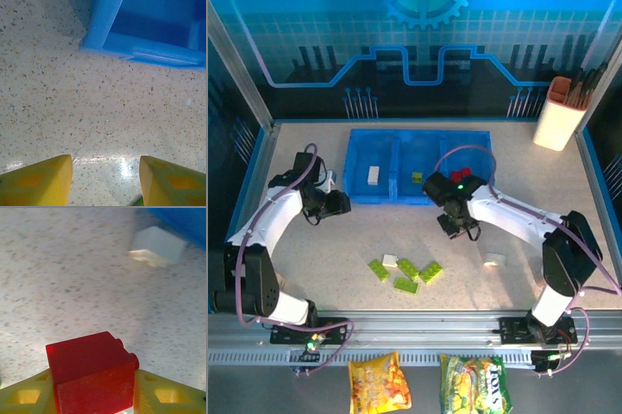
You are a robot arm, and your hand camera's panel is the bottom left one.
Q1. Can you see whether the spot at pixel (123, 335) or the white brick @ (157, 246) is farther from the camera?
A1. Looking at the spot at pixel (123, 335) and the white brick @ (157, 246), the one further back is the spot at pixel (123, 335).

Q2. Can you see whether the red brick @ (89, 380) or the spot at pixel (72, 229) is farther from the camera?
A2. Looking at the red brick @ (89, 380) and the spot at pixel (72, 229), the one further back is the spot at pixel (72, 229).

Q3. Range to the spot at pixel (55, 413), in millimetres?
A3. The spot at pixel (55, 413) appears at a camera distance of 72mm.

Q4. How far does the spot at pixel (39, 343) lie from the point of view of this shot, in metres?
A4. Looking through the camera, the spot at pixel (39, 343) is about 0.174m away.

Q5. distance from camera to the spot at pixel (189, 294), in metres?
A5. The estimated depth of the spot at pixel (189, 294) from the camera is 0.199m.

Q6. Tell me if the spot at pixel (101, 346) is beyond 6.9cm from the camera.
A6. Yes

